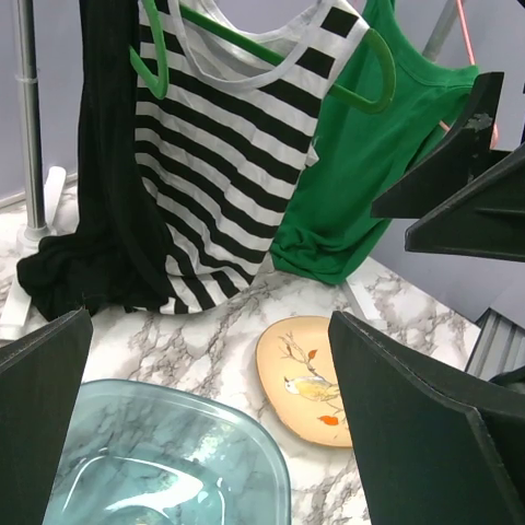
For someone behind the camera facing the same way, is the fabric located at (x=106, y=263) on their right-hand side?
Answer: no
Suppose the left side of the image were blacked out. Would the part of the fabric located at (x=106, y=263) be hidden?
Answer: yes
